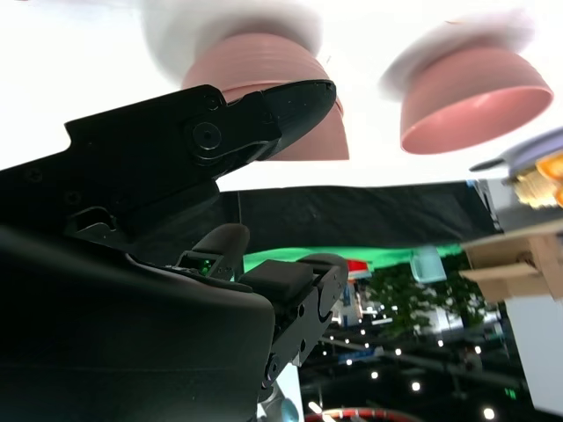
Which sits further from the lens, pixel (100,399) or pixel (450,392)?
pixel (450,392)

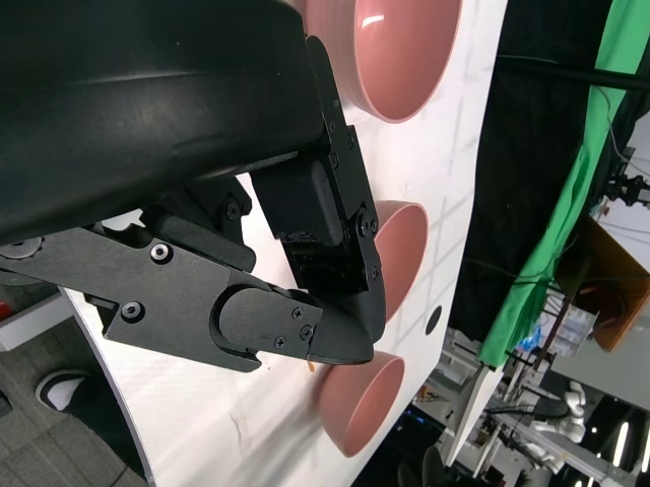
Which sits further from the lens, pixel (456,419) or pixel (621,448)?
pixel (621,448)

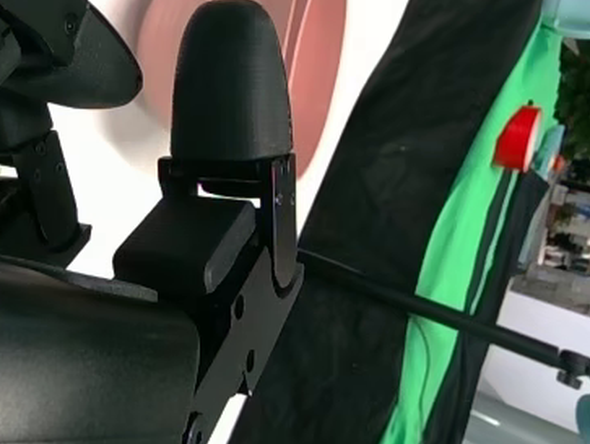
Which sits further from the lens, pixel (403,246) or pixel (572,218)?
pixel (572,218)

